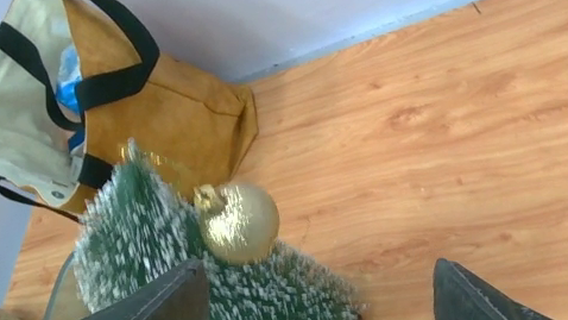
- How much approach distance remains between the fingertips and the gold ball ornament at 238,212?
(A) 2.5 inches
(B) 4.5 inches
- A
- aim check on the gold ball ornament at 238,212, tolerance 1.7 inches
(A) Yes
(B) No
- B
